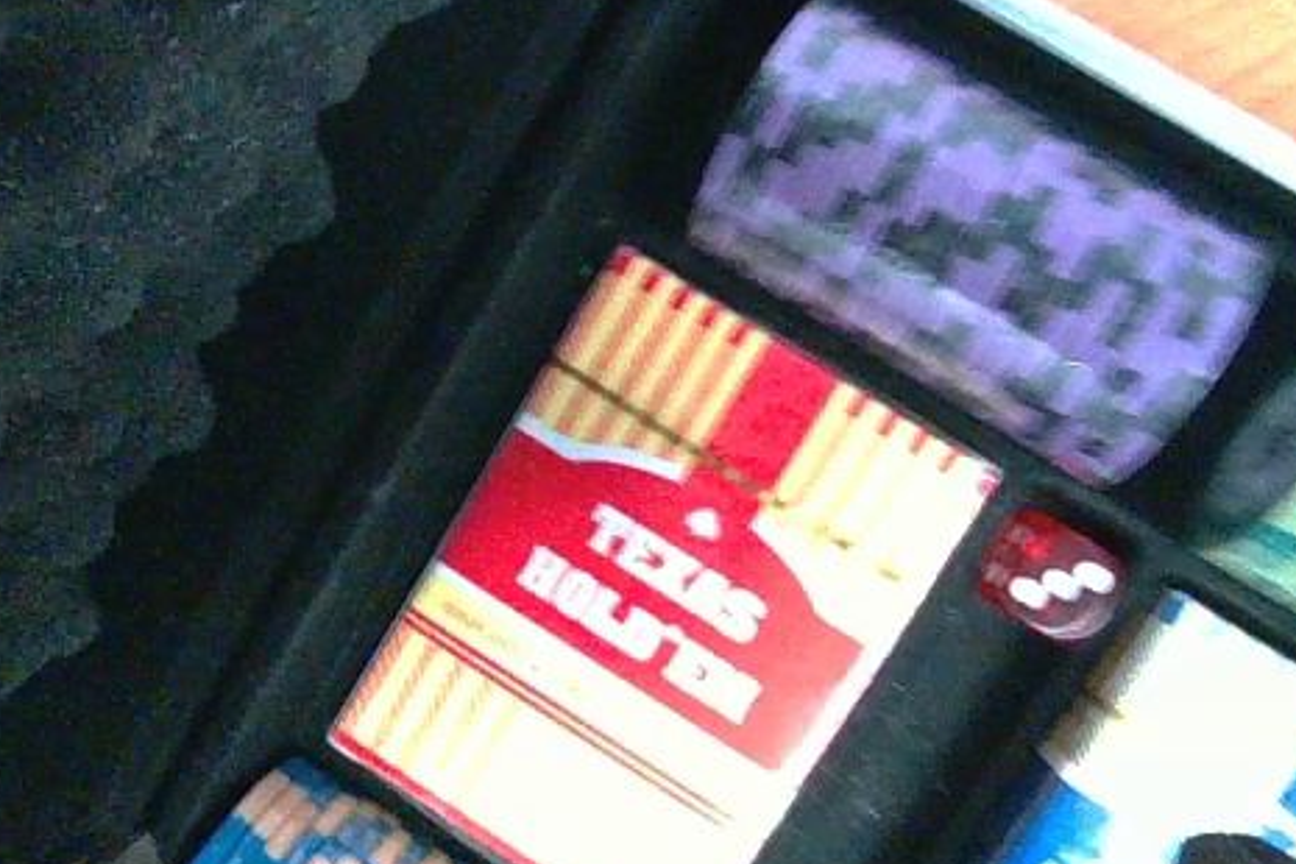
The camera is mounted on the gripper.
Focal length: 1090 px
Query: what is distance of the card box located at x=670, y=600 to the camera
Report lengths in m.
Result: ~0.164 m
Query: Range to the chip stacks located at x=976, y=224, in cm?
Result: ~14.0 cm
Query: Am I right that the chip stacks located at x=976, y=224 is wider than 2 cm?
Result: Yes
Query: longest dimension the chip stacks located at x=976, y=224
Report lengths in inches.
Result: ~2.8 in
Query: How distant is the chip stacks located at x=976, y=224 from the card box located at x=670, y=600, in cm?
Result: ~6.8 cm
